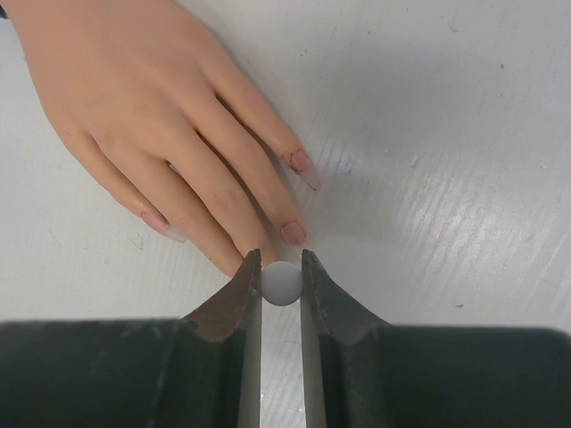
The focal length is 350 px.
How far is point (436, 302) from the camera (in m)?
0.16
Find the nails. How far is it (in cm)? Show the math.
Location: (293, 233)
Opposite edges: (288, 223), (299, 245)
Size in pixels = √((299 - 288)² + (245 - 223)²) = 25 px
Real size ≈ 1.2 cm
Depth = focal length × real size / size in pixels = 350 × 1.2 / 25 = 16.8 cm
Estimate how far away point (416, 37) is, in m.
0.14
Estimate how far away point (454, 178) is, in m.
0.15
